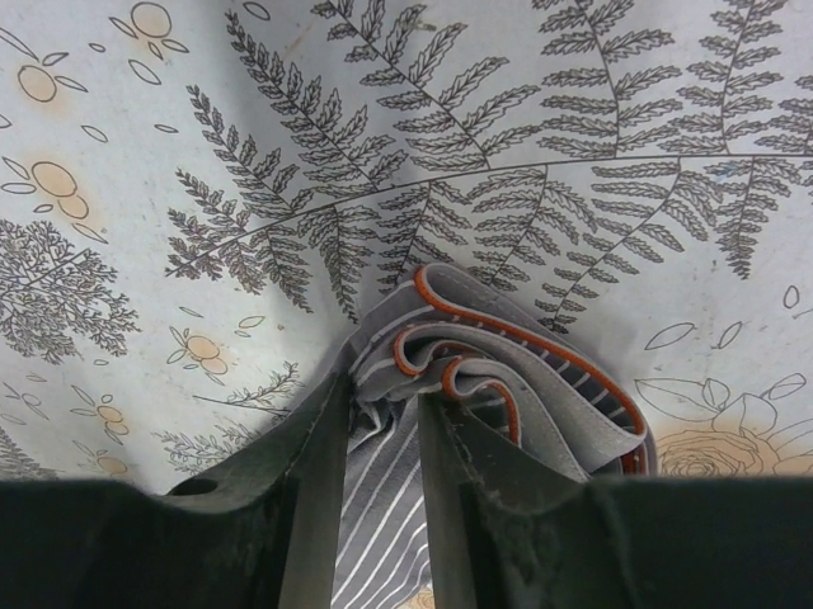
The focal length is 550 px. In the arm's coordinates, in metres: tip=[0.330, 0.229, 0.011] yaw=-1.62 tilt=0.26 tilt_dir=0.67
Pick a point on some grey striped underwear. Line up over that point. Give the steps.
Grey striped underwear: at (445, 341)
Where the gripper would land: (382, 378)
Error right in the picture: about 0.015 m
Error up in the picture: about 0.014 m
Picture right, in the arm's axes = (cos(yaw), sin(yaw)) = (cos(-1.62), sin(-1.62)) = (-0.049, -0.999)
Picture up, in the arm's axes = (-sin(yaw), cos(yaw)) = (0.999, -0.049)
Move = error right * picture right + error up * picture up = 0.015 * (-0.049, -0.999) + 0.014 * (0.999, -0.049) = (0.013, -0.016) m
Goal = tip + move = (0.330, 0.229) + (0.013, -0.016) = (0.343, 0.213) m
Distance to move = sqrt(0.013^2 + (-0.016)^2) = 0.021 m
Lined up already (within 0.02 m)? 0.021 >= 0.02, so no
